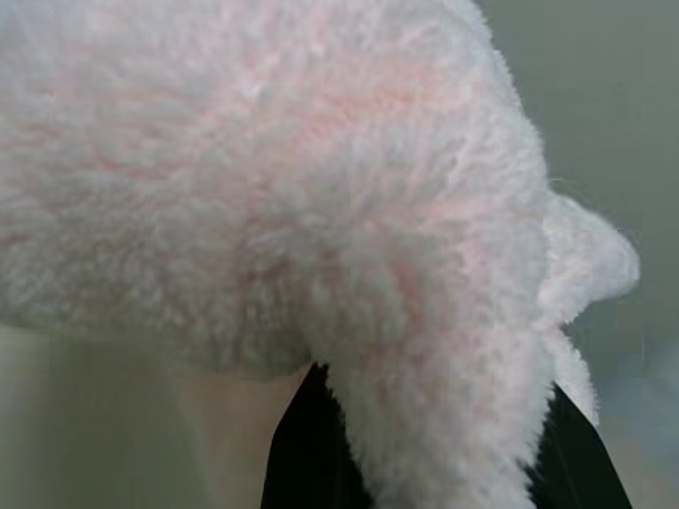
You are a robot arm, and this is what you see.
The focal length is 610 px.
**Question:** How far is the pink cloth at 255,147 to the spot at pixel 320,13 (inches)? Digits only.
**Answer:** 0.7

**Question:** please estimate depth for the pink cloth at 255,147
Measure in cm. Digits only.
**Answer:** 6.7

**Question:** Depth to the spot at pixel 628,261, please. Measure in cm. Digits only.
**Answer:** 12.3

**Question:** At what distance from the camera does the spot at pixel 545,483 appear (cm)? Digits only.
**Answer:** 6.1

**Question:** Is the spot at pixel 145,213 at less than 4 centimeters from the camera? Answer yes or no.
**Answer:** No

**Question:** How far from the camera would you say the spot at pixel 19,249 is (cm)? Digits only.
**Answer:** 7.0

